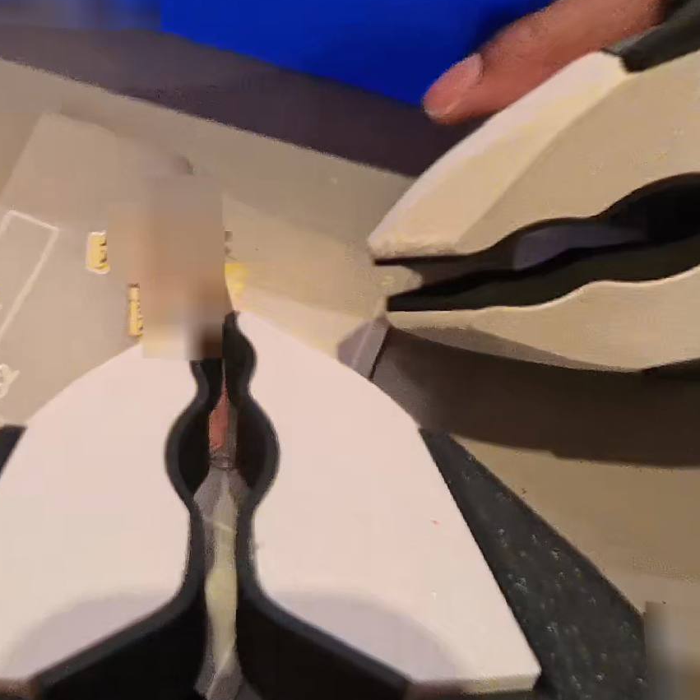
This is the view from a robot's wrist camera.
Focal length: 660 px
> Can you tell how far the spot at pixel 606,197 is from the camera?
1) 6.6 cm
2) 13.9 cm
2
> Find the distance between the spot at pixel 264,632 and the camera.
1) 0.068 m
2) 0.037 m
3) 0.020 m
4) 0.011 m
1
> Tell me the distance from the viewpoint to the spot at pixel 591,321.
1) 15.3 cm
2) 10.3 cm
1
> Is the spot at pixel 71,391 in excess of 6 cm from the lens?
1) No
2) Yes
2
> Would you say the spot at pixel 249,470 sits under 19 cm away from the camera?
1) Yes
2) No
1
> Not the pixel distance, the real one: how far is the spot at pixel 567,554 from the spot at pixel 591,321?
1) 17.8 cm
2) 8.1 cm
2
